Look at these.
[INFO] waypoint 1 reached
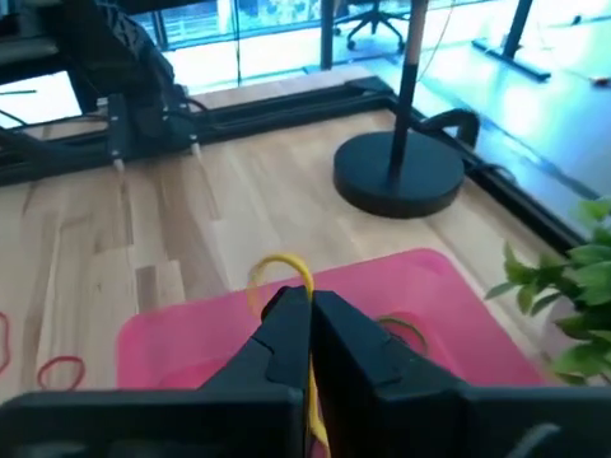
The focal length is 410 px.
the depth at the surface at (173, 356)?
32.0cm from the camera.
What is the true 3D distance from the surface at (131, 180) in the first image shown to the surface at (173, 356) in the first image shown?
About 30.9cm apart.
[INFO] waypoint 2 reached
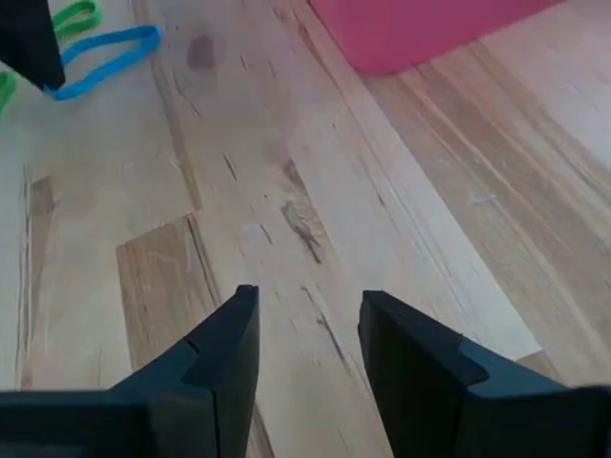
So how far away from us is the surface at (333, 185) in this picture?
I'd say 17.0cm.
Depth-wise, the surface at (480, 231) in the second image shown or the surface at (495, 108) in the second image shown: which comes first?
the surface at (480, 231) in the second image shown
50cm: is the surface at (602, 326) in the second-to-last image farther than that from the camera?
no
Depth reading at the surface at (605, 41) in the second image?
Looks like 17.5cm.
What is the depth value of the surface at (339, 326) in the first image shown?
I'd estimate 8.1cm.
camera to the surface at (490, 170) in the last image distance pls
About 15.9cm.
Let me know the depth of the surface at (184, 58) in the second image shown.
The surface at (184, 58) in the second image shown sits about 23.1cm away.
